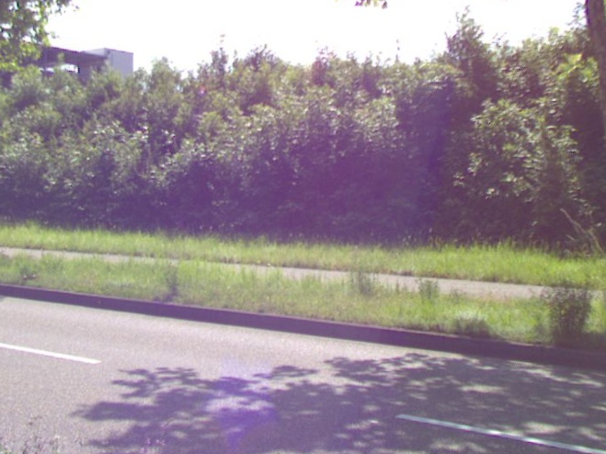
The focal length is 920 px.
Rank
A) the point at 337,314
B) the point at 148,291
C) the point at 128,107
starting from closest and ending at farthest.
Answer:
the point at 337,314 < the point at 148,291 < the point at 128,107

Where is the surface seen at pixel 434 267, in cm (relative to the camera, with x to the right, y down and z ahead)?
(242, 74, 1796)

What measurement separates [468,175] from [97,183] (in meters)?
12.9

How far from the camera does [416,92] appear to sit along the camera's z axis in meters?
26.3

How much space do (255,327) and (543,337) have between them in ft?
10.9

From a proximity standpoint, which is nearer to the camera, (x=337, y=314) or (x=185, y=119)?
(x=337, y=314)

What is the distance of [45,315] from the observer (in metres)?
11.8

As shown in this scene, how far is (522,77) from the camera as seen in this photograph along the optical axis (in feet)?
90.6

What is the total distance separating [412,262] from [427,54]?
45.5 ft

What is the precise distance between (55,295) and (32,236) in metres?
14.9

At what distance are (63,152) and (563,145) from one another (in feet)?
55.6

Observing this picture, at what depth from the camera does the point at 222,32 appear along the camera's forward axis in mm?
37017

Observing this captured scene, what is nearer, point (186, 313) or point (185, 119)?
point (186, 313)

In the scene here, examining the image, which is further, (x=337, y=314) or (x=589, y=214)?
(x=589, y=214)

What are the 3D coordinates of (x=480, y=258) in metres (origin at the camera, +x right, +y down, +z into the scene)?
(3.49, 0.60, 19.23)

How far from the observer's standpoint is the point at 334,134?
25.6 meters

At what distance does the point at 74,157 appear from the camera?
30235mm

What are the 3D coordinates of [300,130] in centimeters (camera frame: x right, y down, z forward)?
(-13, -275, 2673)

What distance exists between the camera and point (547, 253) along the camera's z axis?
67.3ft

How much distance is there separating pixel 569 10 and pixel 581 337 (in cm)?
2016

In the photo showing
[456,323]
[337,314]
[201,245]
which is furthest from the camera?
[201,245]

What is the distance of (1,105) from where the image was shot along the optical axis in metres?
44.7

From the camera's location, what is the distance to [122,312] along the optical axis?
12.2m
